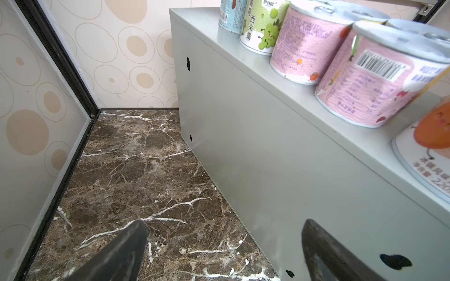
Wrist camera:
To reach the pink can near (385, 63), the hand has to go right.
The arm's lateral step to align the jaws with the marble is 23.7 centimeters to the left.
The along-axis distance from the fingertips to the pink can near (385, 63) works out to 6.7 centimeters.
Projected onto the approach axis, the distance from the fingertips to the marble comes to 30.9 centimeters.
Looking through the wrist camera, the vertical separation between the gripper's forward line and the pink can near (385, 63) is 8.3 centimeters up.
